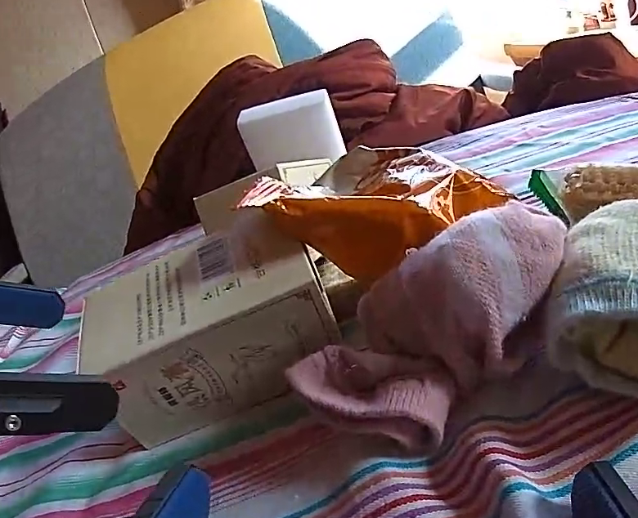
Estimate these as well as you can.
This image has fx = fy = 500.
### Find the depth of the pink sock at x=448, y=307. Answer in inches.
5.3 in

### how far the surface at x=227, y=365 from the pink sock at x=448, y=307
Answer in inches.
3.3 in

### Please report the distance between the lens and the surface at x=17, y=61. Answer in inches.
47.2 in

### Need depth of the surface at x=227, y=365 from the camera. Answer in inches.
7.0 in

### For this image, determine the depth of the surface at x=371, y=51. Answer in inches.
19.0 in

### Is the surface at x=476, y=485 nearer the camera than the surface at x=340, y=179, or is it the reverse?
the surface at x=476, y=485

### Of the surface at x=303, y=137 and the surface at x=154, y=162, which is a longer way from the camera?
the surface at x=154, y=162

